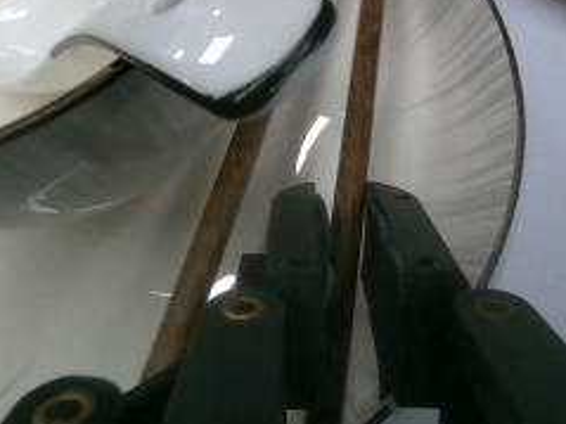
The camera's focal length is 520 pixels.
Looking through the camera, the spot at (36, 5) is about 136 mm away.
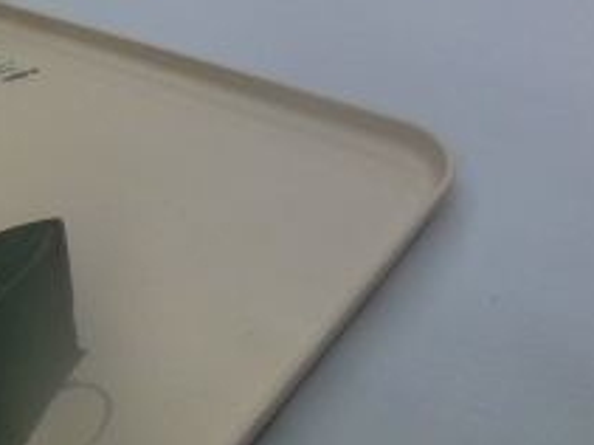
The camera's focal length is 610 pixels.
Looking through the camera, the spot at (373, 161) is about 254 mm away.
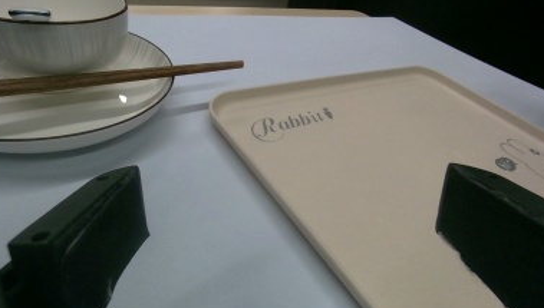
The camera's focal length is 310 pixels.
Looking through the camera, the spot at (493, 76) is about 554 mm away.
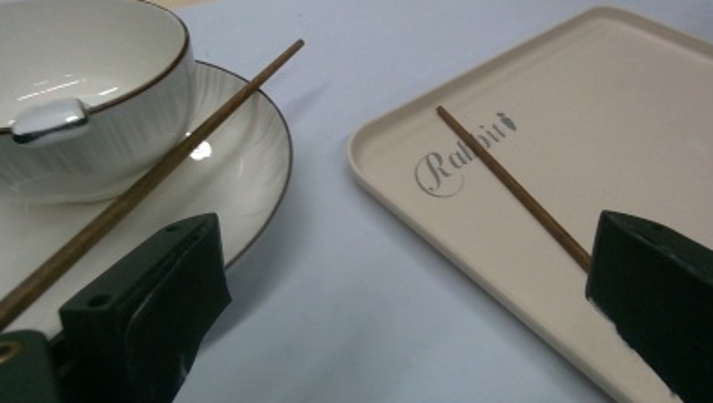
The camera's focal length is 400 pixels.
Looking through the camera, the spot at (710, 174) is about 254 mm away.
